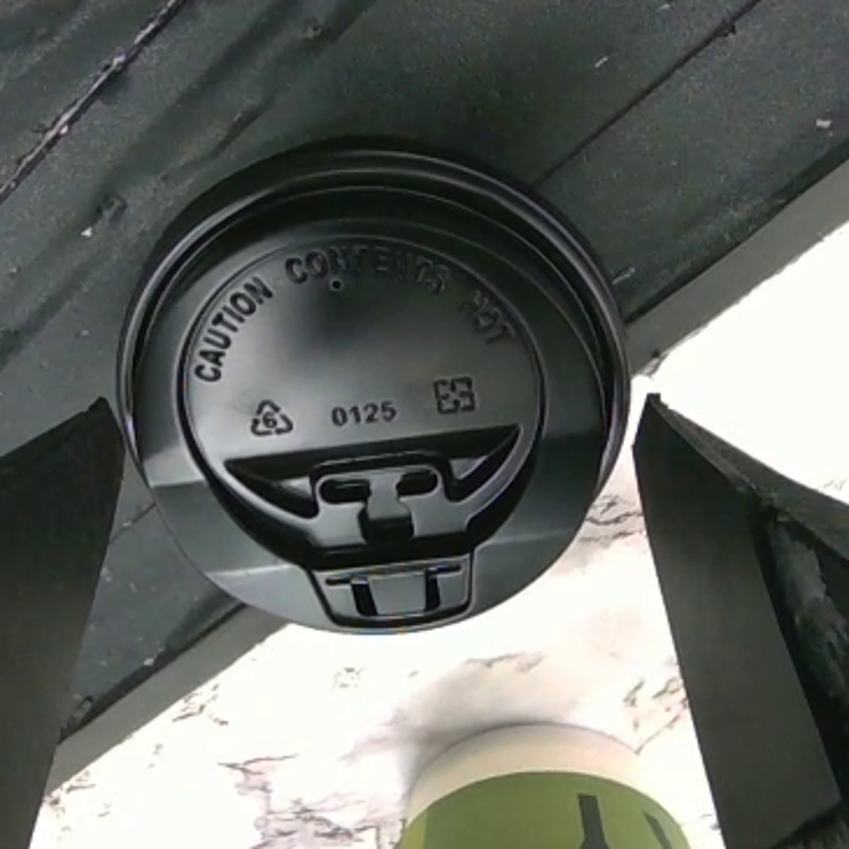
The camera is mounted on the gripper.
[INFO] object width the black lid at x=375, y=364 (metres): 0.084
